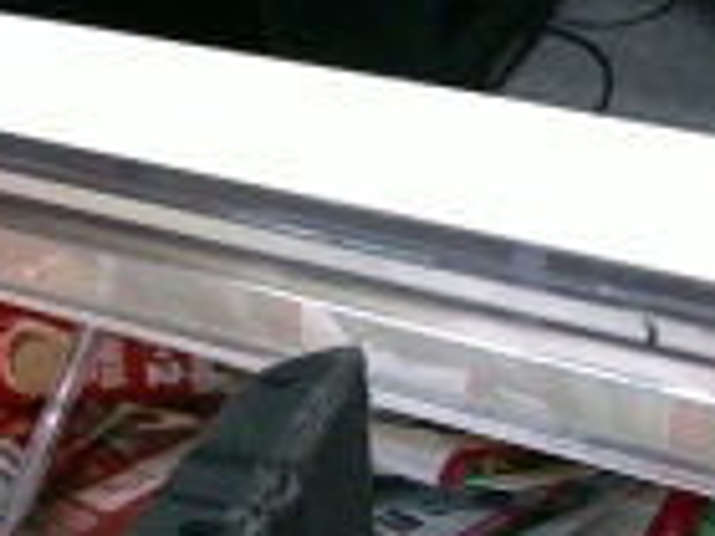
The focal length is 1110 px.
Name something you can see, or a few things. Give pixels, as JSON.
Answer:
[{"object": "raised clear lid", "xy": [257, 252]}]

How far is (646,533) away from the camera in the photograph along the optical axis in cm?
17.1

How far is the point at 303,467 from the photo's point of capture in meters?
0.08

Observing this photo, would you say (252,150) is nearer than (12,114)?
Yes

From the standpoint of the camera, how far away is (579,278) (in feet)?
0.32

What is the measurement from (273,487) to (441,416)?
0.239 ft

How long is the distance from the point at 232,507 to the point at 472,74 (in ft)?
5.83

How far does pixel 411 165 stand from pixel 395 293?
0.218 feet

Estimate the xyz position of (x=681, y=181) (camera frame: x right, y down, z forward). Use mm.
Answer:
(51, -14, 171)

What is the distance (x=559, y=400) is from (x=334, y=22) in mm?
1462

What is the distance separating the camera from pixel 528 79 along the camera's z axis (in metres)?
1.85

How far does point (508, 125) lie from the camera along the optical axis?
18.9 cm

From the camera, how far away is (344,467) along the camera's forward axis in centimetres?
9.4

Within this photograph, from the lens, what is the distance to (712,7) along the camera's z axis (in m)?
1.93

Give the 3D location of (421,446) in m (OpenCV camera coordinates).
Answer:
(0.010, 0.028, 0.174)

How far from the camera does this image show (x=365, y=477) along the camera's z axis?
0.333 feet

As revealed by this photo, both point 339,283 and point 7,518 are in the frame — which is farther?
point 7,518
